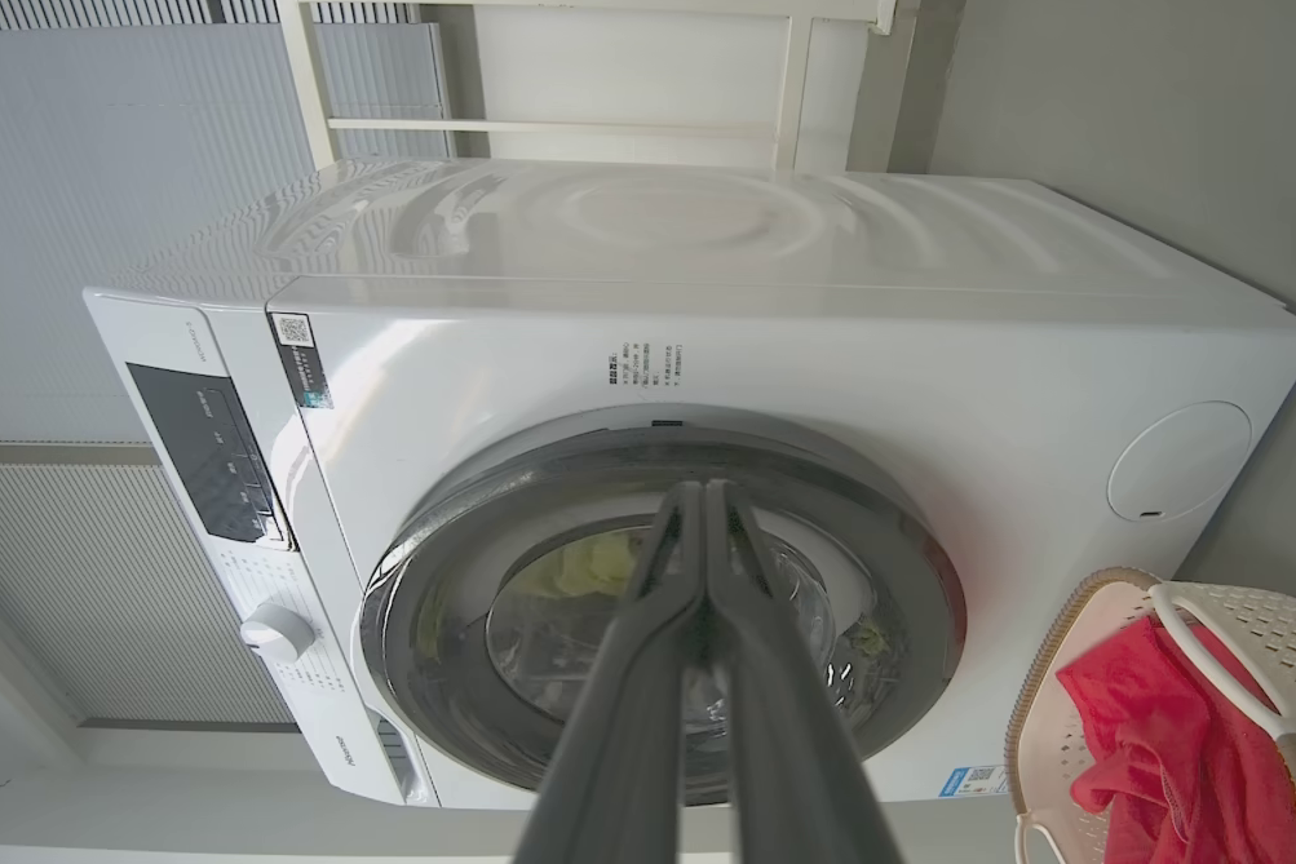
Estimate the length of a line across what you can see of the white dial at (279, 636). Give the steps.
True size ≈ 4.9 cm
Opposite edges: (253, 612), (299, 654)
Apparent size = √((299 − 253)² + (654 − 612)²) = 62 px
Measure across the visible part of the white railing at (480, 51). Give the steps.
True size ≈ 71.1 cm
Opposite edges: (287, 51), (808, 51)
Apparent size = 808 − 287 = 521 px
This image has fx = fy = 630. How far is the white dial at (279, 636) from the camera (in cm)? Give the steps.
Depth = focal length × true size ÷ apparent size = 630 × 4.9 ÷ 62 = 49.8 cm
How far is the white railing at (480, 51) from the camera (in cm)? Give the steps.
Depth = focal length × true size ÷ apparent size = 630 × 71.1 ÷ 521 = 86.0 cm
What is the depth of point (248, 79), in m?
0.898
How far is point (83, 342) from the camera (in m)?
1.090
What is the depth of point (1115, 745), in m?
0.436
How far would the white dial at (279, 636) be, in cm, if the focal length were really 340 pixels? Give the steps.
Depth = focal length × true size ÷ apparent size = 340 × 4.9 ÷ 62 = 26.9 cm
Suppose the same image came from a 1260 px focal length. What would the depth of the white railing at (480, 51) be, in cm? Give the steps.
Depth = focal length × true size ÷ apparent size = 1260 × 71.1 ÷ 521 = 172.0 cm
